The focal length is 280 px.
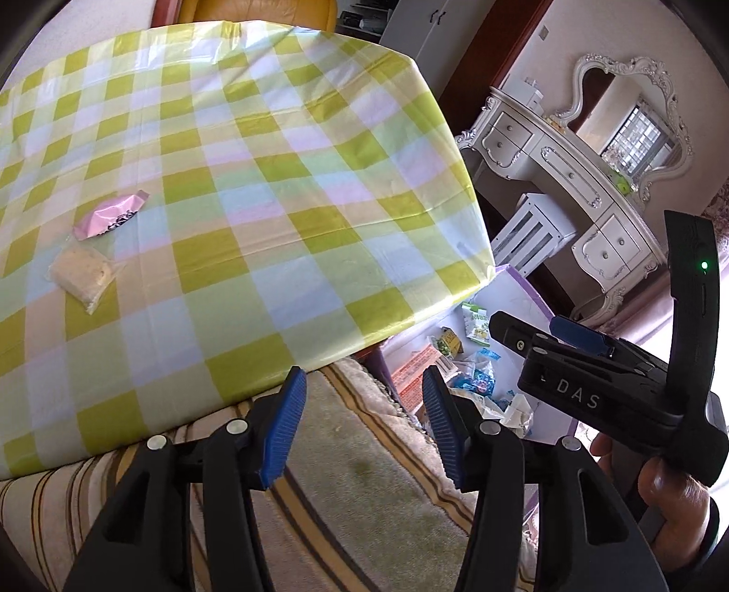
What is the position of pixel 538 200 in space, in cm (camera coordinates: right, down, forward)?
(74.7, -41.6, 100.7)

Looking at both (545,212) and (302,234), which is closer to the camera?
(302,234)

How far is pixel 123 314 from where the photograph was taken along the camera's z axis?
0.498 feet

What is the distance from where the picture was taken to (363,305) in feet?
0.759

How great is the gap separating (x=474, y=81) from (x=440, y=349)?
5.037 feet

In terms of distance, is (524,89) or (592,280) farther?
(592,280)

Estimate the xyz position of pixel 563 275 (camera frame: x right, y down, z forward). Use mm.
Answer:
(1279, -141, 1494)

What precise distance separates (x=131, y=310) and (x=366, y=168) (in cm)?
31.1

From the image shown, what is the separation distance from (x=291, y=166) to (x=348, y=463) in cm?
31.2

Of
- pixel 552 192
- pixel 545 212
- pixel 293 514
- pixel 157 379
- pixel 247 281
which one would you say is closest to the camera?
pixel 293 514

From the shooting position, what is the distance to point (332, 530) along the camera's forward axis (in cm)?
9.1

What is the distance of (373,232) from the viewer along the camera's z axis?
0.287 metres

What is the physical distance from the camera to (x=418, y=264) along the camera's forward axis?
0.931 feet

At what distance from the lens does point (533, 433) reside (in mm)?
350

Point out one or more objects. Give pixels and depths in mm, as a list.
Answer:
- table (281, 191): 278 mm

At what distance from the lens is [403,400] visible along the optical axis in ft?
0.969

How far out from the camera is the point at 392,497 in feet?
0.362

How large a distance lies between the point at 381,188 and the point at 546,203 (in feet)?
3.566
